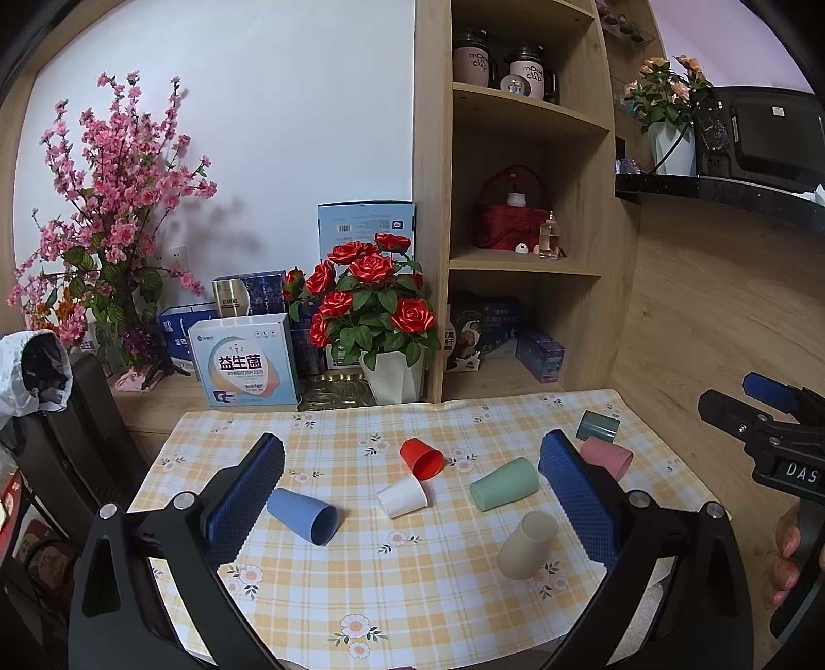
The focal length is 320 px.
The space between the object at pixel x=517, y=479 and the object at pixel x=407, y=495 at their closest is 3.0 inches.
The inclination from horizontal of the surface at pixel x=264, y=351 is 90°.
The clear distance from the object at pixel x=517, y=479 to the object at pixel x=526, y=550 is 3.4 inches.
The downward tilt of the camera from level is 23°.
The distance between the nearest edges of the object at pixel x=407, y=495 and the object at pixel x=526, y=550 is 5.7 inches.
